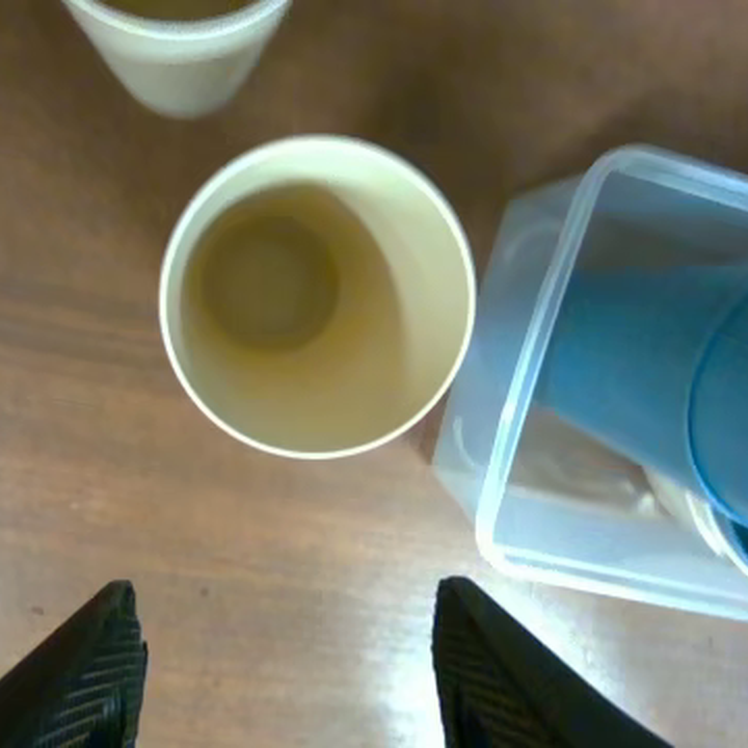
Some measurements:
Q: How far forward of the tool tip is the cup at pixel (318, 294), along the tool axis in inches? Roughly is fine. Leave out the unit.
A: 11
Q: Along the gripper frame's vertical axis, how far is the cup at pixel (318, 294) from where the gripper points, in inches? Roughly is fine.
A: 2 down
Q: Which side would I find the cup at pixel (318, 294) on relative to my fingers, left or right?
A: right
